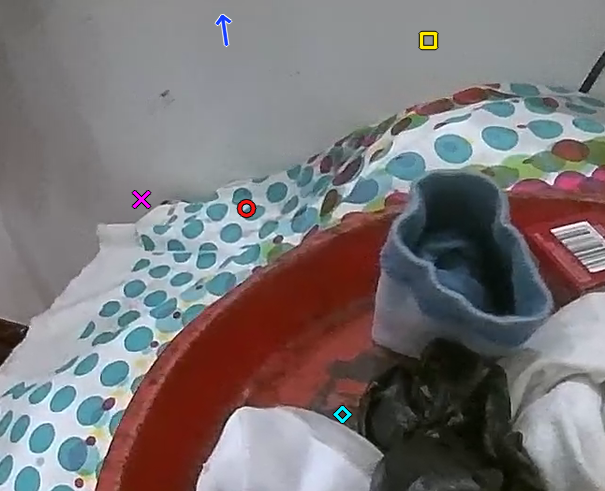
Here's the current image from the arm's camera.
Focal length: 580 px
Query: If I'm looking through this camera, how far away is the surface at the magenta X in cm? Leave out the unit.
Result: 78.8
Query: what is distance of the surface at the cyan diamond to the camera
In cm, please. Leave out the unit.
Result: 22.0
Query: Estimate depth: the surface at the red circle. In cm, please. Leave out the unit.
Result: 61.8
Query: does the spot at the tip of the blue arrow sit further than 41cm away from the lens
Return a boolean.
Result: true
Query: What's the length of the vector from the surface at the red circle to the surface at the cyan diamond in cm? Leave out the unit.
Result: 42.0
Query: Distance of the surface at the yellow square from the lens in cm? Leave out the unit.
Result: 48.9
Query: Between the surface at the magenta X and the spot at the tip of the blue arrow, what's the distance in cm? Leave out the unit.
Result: 30.7
